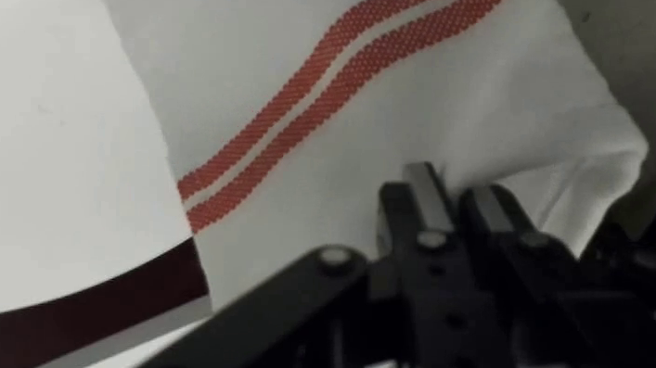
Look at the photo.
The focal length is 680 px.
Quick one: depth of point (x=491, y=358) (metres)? 0.093m
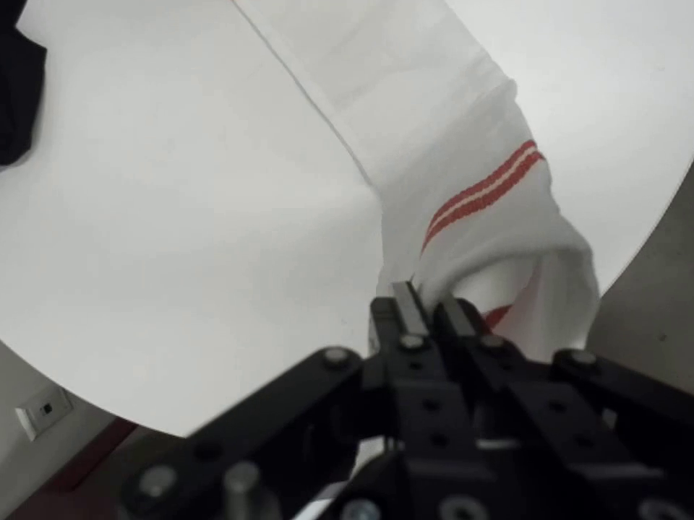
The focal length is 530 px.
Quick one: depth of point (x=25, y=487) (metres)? 1.120m
